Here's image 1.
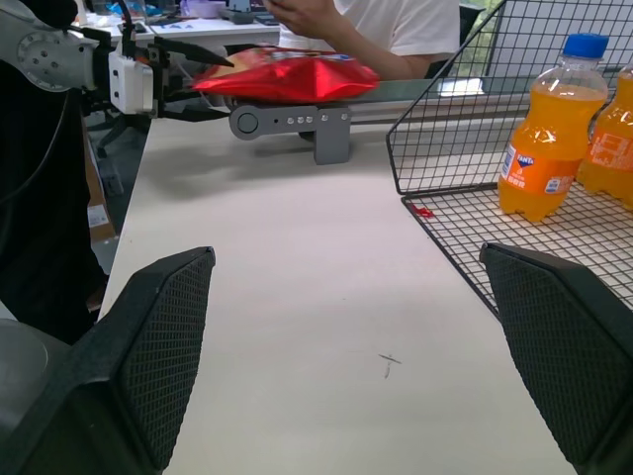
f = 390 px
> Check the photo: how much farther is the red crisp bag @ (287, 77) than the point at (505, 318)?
Around 0.347 m, I think.
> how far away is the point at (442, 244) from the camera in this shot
0.355 m or so.
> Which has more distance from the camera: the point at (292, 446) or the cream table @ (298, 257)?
Probably the cream table @ (298, 257).
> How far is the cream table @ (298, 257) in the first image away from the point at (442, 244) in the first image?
They're about 0.133 m apart.
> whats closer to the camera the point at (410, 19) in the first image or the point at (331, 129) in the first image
The nearer one is the point at (331, 129) in the first image.
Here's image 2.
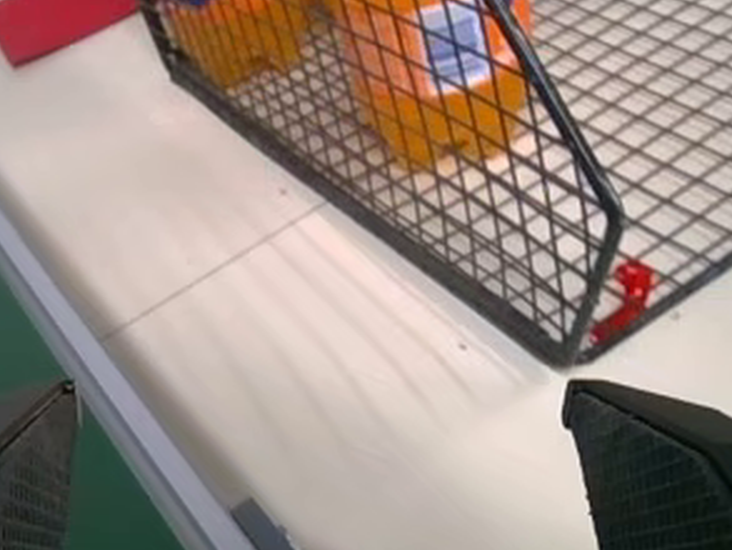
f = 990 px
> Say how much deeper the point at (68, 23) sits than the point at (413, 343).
I'd say 0.200 m.
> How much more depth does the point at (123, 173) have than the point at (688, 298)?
Just about 0.104 m.
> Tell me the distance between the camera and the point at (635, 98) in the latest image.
The point at (635, 98) in the latest image sits about 0.364 m away.
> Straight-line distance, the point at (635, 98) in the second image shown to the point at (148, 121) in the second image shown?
Around 0.195 m.
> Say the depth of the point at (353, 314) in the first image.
Around 0.283 m.
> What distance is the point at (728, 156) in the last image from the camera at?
It's roughly 0.329 m from the lens.
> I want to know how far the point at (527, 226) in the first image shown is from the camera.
Somewhere near 0.385 m.
